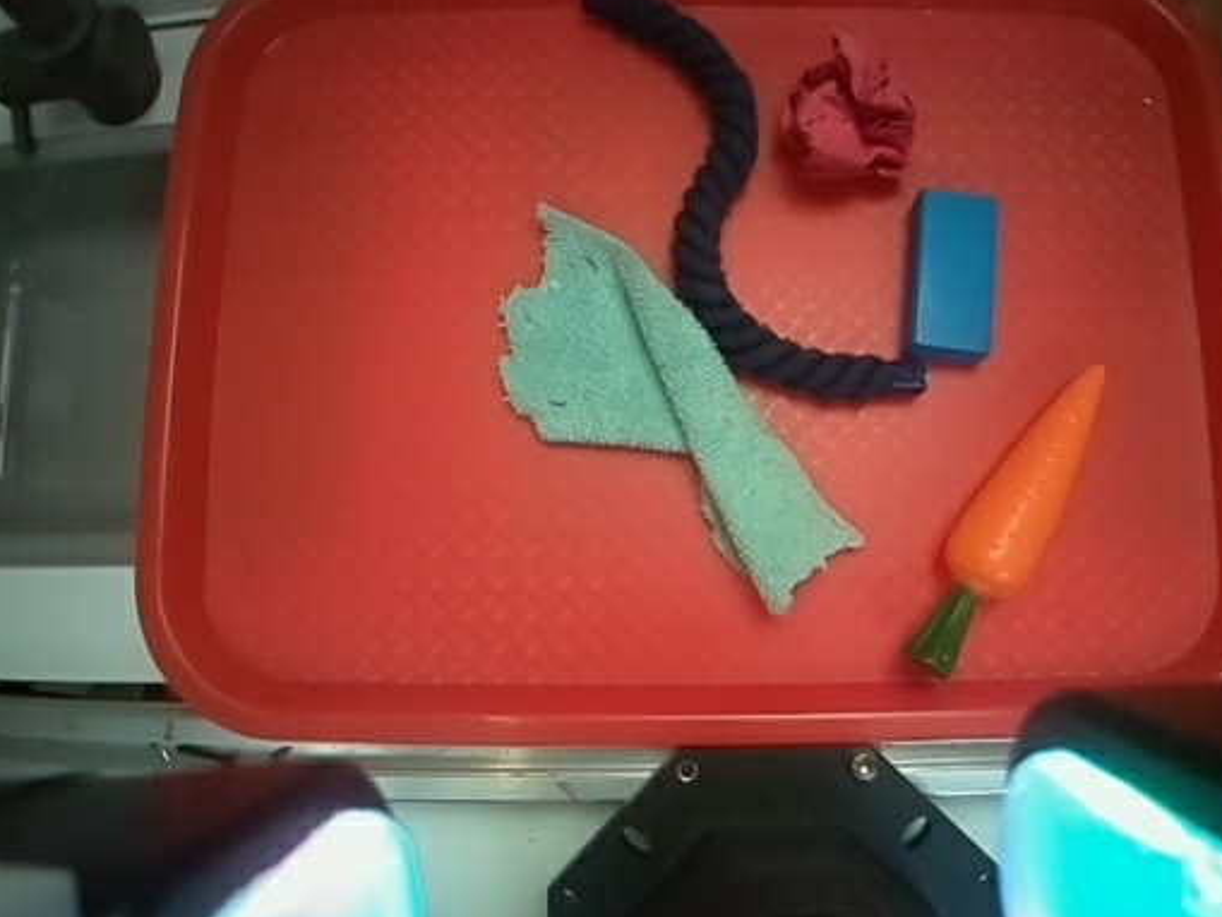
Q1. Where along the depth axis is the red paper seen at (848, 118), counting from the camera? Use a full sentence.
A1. From where the picture was taken, the red paper seen at (848, 118) is about 30.2 centimetres away.

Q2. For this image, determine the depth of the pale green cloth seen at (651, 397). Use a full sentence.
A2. Looking through the camera, the pale green cloth seen at (651, 397) is about 30.4 centimetres away.

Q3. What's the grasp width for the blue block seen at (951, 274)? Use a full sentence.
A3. The blue block seen at (951, 274) is approximately 3.3 centimetres in width.

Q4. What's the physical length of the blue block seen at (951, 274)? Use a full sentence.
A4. The longest side of the blue block seen at (951, 274) is approximately 6.8 centimetres.

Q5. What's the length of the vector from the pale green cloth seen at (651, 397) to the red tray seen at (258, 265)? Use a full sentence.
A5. Between the pale green cloth seen at (651, 397) and the red tray seen at (258, 265), the distance is 17.0 centimetres.

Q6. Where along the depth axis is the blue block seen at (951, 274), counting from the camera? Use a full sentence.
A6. In this image, the depth of the blue block seen at (951, 274) is roughly 30.4 centimetres.

